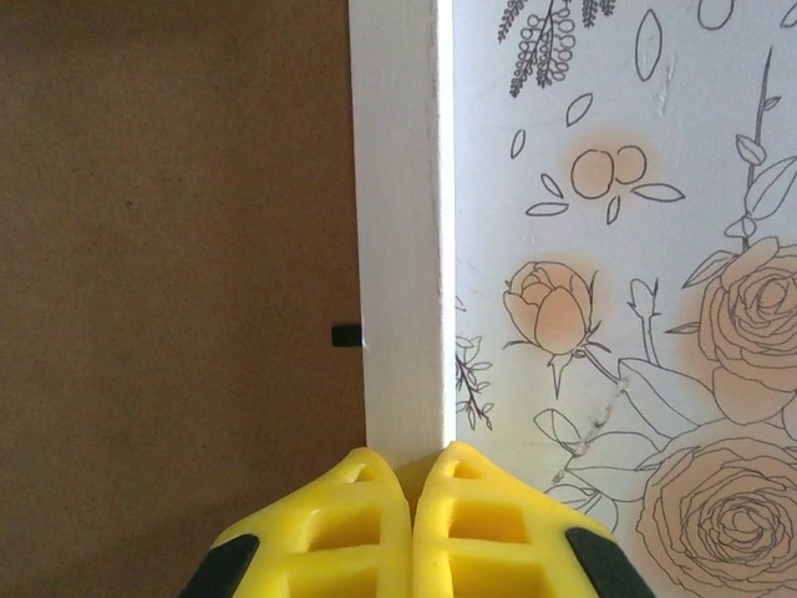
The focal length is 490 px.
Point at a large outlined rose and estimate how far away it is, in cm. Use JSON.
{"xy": [749, 312], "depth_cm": 8.9}
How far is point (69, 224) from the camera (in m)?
0.101
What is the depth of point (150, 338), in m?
0.102
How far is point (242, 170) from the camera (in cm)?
9.3
